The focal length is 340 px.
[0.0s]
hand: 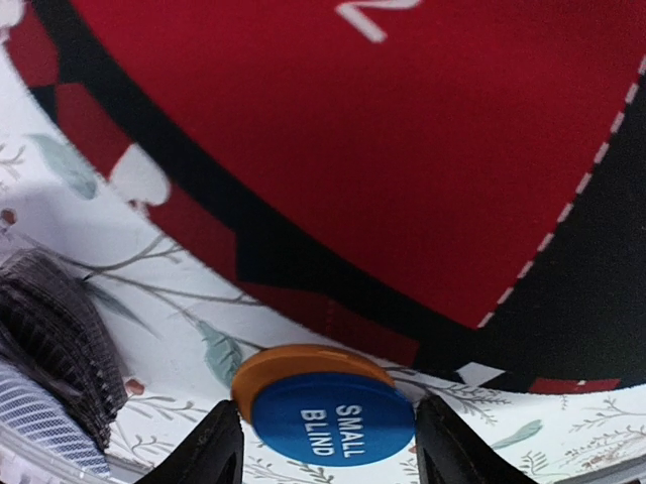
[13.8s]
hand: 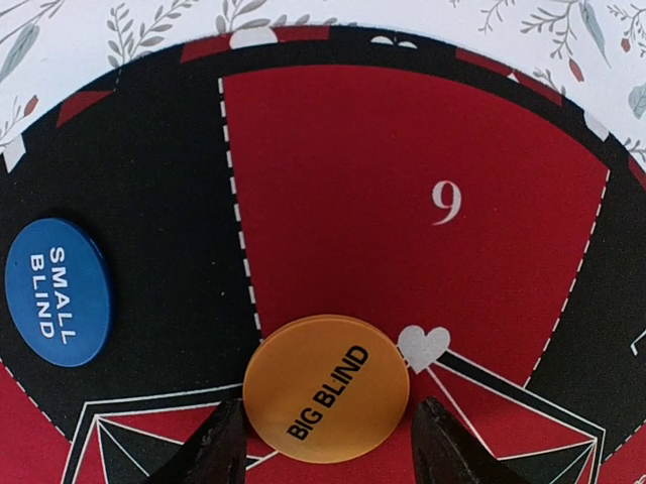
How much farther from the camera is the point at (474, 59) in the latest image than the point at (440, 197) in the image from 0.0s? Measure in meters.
0.034 m

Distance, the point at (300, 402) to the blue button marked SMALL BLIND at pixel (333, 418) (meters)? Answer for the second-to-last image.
roughly 0.011 m

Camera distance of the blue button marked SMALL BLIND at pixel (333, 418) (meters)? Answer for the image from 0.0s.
roughly 0.086 m

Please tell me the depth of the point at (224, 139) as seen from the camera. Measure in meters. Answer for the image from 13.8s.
roughly 0.091 m

